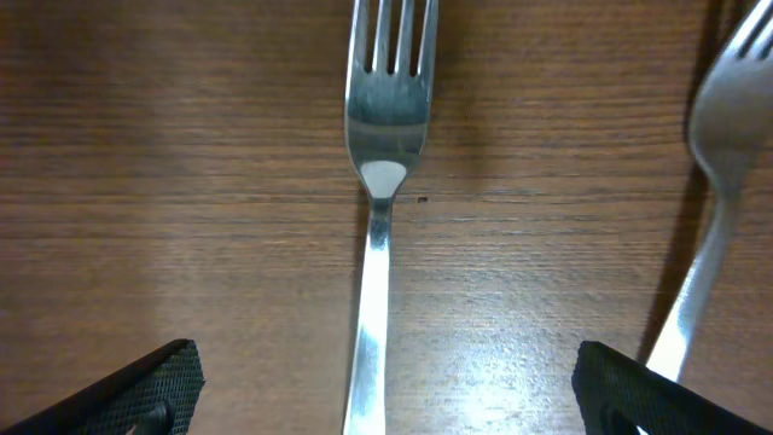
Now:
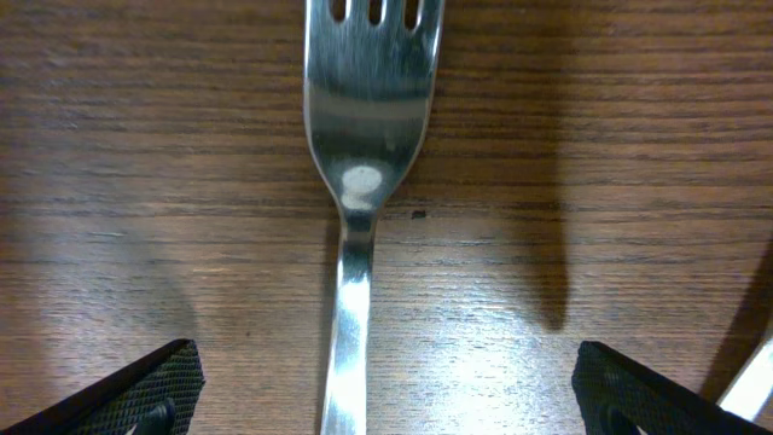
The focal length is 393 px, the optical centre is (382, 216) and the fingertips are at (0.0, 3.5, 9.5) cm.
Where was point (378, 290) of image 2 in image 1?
[395, 257]
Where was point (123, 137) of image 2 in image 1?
[224, 149]
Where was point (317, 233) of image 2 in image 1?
[351, 214]
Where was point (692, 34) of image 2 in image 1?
[601, 75]
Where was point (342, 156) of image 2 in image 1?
[370, 160]
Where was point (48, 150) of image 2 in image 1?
[173, 159]
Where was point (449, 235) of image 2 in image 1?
[445, 214]
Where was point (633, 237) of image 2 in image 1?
[577, 215]
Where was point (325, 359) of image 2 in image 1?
[355, 313]
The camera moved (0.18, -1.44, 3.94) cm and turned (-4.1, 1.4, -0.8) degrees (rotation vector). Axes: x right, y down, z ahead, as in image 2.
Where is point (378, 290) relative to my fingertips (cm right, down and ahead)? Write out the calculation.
Same point in image 1: (395, 257)
Lens distortion: small
With the camera's turn undone = (395, 257) rotated by (4.1, -1.4, 0.8) degrees = (385, 229)
Disparity in y = 229 - 290 = -61 px
Pixels from centre = 229 - 216 = 13 px
Depth = (focal length × move down - pixels from centre × move ahead) / disparity = (393 × (-1.44) - 13 × 3.94) / (-61) = (-565.92 - 51.22) / (-61) = -617.14 / (-61) = 10.1 cm
Right of the camera = (x - centre x) × depth / focal length = (378 - 382) × 10.1 / 393 = -0.1 cm
Down from the camera = (y - centre y) × depth / focal length = (290 - 216) × 10.1 / 393 = 1.9 cm
Offset = (right, down, depth) - fingertips = (-0.1, 1.9, 10.1) - (0.0, 3.5, 9.5) = (-0.1, -1.6, 0.6) cm
Between the fingers? maybe
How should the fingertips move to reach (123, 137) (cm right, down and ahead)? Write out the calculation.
Same point in image 1: (224, 149)
Lens distortion: small
With the camera's turn undone = (224, 149) rotated by (4.1, -1.4, 0.8) degrees = (211, 116)
Disparity in x = 211 - 123 = 88 px
Pixels from centre = 211 - 382 = -171 px
Depth = (focal length × move right - pixels from centre × move ahead) / disparity = (393 × 0.18 - (-171) × 3.94) / 88 = (70.74 - (-673.74)) / 88 = 744.48 / 88 = 8.5 cm
Right of the camera = (x - centre x) × depth / focal length = (123 - 382) × 8.5 / 393 = -5.6 cm
Down from the camera = (y - centre y) × depth / focal length = (137 - 216) × 8.5 / 393 = -1.7 cm
Offset = (right, down, depth) - fingertips = (-5.6, -1.7, 8.5) - (0.0, 3.5, 9.5) = (-5.6, -5.2, -1.0) cm
Between the fingers? no
